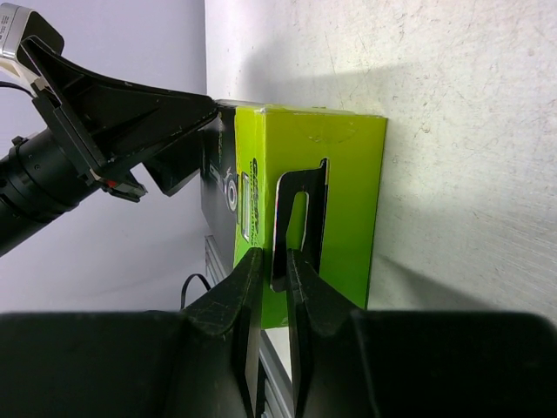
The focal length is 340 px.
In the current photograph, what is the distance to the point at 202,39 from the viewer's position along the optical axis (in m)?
0.616

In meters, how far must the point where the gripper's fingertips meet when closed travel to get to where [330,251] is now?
0.027

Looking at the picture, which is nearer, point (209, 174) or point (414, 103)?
point (414, 103)

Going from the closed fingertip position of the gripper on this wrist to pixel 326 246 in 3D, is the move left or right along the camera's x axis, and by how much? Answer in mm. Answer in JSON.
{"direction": "right", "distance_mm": 25}

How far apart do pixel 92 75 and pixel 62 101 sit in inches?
1.02

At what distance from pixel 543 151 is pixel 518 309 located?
43 mm

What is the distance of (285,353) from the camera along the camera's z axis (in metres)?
0.288

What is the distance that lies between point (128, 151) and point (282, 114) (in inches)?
4.98

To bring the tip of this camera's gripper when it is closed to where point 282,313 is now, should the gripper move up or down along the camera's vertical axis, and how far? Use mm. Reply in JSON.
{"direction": "down", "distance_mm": 29}

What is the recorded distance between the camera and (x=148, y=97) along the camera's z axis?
0.224m

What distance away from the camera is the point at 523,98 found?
90mm

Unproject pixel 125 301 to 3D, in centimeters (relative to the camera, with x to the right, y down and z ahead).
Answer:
(-30.9, 19.3, 69.8)

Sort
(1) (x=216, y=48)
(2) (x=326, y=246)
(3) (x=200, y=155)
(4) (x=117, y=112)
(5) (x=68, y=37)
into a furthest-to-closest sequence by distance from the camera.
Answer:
1. (5) (x=68, y=37)
2. (1) (x=216, y=48)
3. (3) (x=200, y=155)
4. (4) (x=117, y=112)
5. (2) (x=326, y=246)

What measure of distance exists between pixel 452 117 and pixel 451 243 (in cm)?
4.2

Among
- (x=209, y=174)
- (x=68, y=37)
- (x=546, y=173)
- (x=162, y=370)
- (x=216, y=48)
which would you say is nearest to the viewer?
(x=162, y=370)

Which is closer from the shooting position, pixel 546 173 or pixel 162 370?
pixel 162 370

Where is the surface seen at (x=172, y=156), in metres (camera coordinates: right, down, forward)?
(-0.093, -0.046, 0.305)

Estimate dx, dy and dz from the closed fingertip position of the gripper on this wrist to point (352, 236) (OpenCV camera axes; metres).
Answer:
(0.037, -0.006, 0.006)

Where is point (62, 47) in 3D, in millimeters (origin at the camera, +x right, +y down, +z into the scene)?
(-180, -135, 284)

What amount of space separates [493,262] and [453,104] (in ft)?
0.168

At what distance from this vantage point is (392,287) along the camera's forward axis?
147mm

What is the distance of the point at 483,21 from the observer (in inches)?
3.89

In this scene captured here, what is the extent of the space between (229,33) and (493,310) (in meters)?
0.405

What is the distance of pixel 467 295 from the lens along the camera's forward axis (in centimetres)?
11.0

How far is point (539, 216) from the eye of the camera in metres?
0.088

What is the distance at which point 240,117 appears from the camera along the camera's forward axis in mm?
165

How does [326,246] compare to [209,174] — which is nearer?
[326,246]
